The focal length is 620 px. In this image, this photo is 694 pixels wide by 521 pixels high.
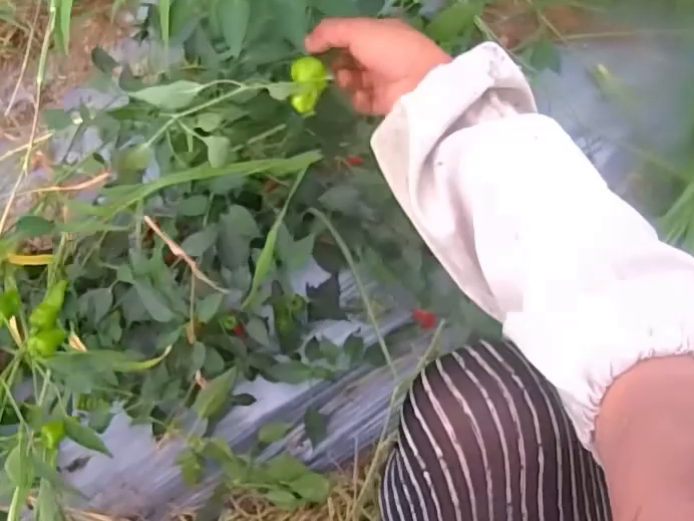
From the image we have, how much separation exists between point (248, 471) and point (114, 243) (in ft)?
0.990

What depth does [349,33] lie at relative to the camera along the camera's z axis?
17.82 inches

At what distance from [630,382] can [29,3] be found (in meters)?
0.940

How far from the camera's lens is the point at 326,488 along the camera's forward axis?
2.071 ft

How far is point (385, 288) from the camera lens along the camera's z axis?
655mm

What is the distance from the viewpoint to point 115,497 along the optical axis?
0.624 m

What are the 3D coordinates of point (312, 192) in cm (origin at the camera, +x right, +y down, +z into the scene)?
(-3.4, -6.8, 61.9)

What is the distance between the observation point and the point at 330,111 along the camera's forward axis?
0.552 metres

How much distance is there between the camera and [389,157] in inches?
17.37

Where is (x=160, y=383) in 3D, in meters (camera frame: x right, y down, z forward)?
(-0.183, 0.120, 0.580)

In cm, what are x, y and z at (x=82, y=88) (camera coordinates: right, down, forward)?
(-37.5, -26.1, 82.1)

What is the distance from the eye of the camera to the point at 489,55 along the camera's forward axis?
0.388m

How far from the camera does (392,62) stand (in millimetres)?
437

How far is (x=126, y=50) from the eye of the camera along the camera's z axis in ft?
2.710
